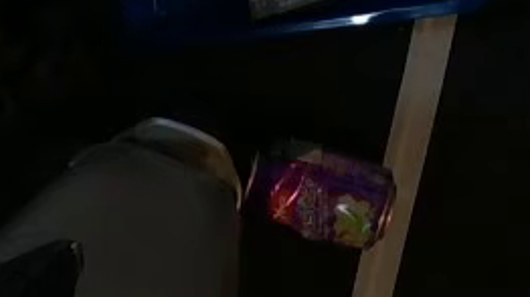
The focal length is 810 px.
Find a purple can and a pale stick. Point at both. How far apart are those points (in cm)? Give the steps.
Purple can: at (320, 199), depth ≈ 57.9 cm
Pale stick: at (381, 271), depth ≈ 63.5 cm
Offset across the image ≈ 8.3 cm
Depth offset = 63.5 − 57.9 = 5.6 cm
Distance = √(offset across the image² + depth offset²) = √(8.3² + 5.6²) = 10.0 cm
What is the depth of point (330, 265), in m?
0.639
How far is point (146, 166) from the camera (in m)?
0.245
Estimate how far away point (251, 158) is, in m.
0.629
